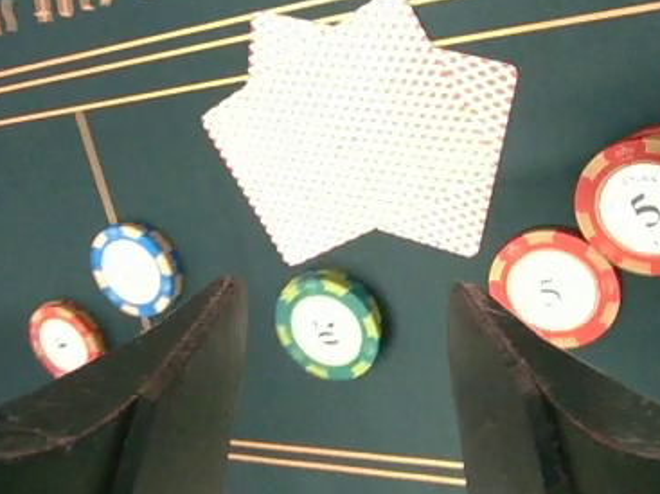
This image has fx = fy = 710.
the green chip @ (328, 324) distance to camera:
251 mm
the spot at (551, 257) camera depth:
211 mm
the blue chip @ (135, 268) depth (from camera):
287 mm
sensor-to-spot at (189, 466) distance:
104 mm
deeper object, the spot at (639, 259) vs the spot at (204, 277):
the spot at (204, 277)
